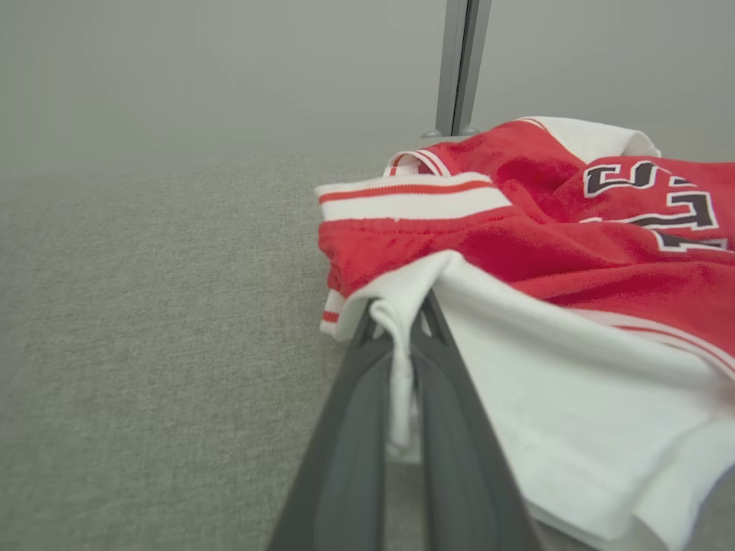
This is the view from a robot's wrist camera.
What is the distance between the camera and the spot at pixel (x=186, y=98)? It's about 21.1 in away.
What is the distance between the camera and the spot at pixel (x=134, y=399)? It's about 5.9 in away.
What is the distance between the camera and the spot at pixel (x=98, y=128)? It's about 21.8 in away.
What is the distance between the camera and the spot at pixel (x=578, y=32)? It's about 20.4 in away.
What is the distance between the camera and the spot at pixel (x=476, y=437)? It's about 2.4 in away.
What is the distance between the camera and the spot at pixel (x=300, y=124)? It's about 22.7 in away.
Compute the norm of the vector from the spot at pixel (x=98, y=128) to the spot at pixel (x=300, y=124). Somewhere around 11.0 in.
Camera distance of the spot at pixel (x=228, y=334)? It's roughly 6.6 in from the lens.
